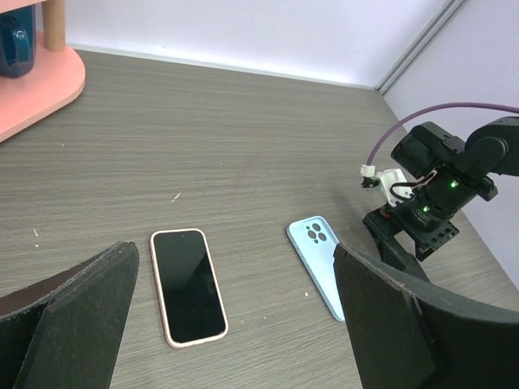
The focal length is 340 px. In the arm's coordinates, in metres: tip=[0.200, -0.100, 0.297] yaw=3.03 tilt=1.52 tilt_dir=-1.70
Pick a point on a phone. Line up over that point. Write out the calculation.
Phone: pixel (191, 302)
Spot straight below the gripper: (143, 374)
Offset right in the picture ≈ 0.043 m
Offset up in the picture ≈ 0.081 m
Picture right, in the arm's axes = (cos(yaw), sin(yaw)) = (cos(3.03), sin(3.03)) = (-0.994, 0.111)
Picture up, in the arm's axes = (-sin(yaw), cos(yaw)) = (-0.111, -0.994)
Move = offset right * picture right + offset up * picture up = 0.043 * (-0.994, 0.111) + 0.081 * (-0.111, -0.994) = (-0.052, -0.076) m
Target = tip + move = (0.200, -0.100) + (-0.052, -0.076) = (0.148, -0.176) m
Length of the move = sqrt((-0.052)^2 + (-0.076)^2) = 0.092 m
Lined up before the move (within 0.02 m)? 0.092 >= 0.02, so no
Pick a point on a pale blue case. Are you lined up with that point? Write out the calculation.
Pale blue case: pixel (316, 251)
Spot straight below the gripper: (143, 374)
Offset right in the picture ≈ 0.241 m
Offset up in the picture ≈ 0.197 m
Picture right, in the arm's axes = (cos(yaw), sin(yaw)) = (cos(3.03), sin(3.03)) = (-0.994, 0.111)
Picture up, in the arm's axes = (-sin(yaw), cos(yaw)) = (-0.111, -0.994)
Move = offset right * picture right + offset up * picture up = 0.241 * (-0.994, 0.111) + 0.197 * (-0.111, -0.994) = (-0.261, -0.169) m
Target = tip + move = (0.200, -0.100) + (-0.261, -0.169) = (-0.061, -0.269) m
Length of the move = sqrt((-0.261)^2 + (-0.169)^2) = 0.311 m
Lined up (within 0.02 m)? 0.311 >= 0.02, so no
